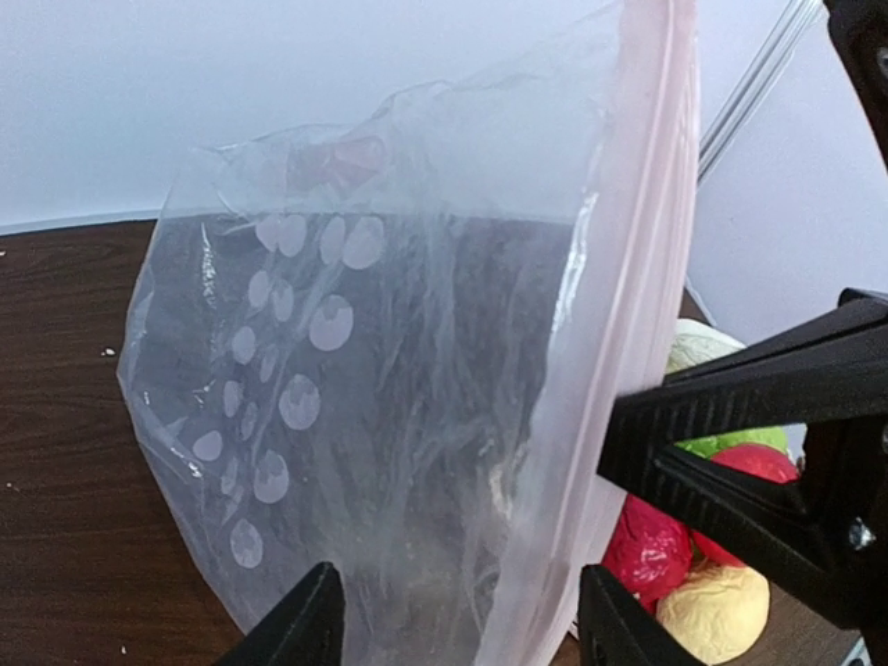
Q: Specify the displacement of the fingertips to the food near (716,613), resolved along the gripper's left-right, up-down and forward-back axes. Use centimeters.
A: right 14.9; down 14.1; forward 6.7
